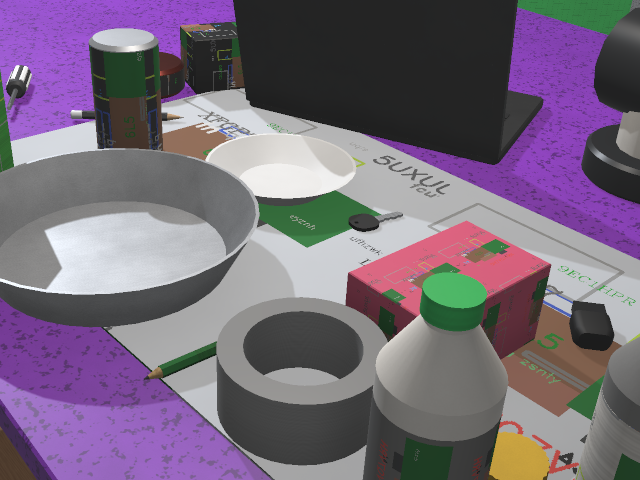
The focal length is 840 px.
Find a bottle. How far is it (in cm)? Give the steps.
Location: (437, 390)
Edge pixels: (375, 372), (507, 387)
Span in pixels = sqrt((507 - 375)**2 + (387 - 372)**2) = 133 px
Physical span ~ 6.4 cm
Depth = focal length * physical span / span in pixels = 840 * 6.4 / 133 = 40.4 cm
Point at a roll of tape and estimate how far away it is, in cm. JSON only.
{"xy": [297, 410], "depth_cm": 48.5}
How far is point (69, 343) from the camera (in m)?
0.60
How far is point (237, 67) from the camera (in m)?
1.04
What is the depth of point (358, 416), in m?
0.50
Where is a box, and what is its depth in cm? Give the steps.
Location: (211, 57)
Edge pixels: (206, 23), (215, 90)
Span in pixels = sqrt((215 - 206)**2 + (90 - 23)**2) = 68 px
Physical span ~ 8.8 cm
Depth = focal length * physical span / span in pixels = 840 * 8.8 / 68 = 108.7 cm
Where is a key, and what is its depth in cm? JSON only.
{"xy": [370, 221], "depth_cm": 76.6}
